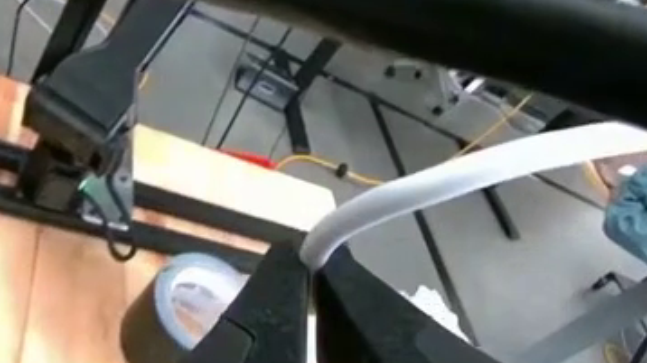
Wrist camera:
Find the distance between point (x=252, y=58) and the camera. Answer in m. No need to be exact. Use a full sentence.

The camera's distance to point (x=252, y=58) comes out to 2.6 m.

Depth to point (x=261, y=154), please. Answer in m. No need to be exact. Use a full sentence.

In camera coordinates, point (x=261, y=154) has a depth of 2.3 m.

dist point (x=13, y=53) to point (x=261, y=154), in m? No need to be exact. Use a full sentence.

Between point (x=13, y=53) and point (x=261, y=154), the distance is 1.0 m.

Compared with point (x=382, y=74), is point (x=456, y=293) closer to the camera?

Yep

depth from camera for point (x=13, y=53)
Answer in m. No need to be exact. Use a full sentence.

Seen from the camera, point (x=13, y=53) lies at a depth of 1.7 m.

